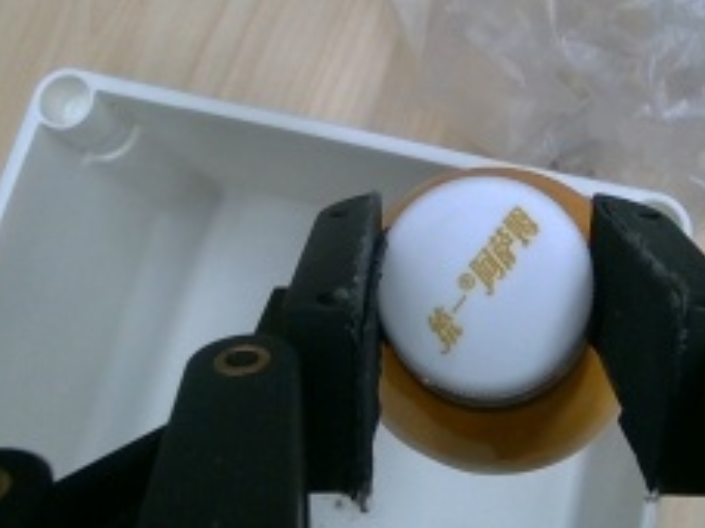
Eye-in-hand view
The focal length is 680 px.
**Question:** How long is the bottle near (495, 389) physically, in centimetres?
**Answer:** 4.5 cm

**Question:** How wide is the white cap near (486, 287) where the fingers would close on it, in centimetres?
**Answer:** 2.9 cm

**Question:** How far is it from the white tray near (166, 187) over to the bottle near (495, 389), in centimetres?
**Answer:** 19.9 cm

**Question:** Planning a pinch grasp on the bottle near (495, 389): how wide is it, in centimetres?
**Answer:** 2.8 cm

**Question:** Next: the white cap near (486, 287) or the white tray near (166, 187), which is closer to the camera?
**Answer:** The white cap

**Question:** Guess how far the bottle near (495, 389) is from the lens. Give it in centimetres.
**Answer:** 9.2 cm

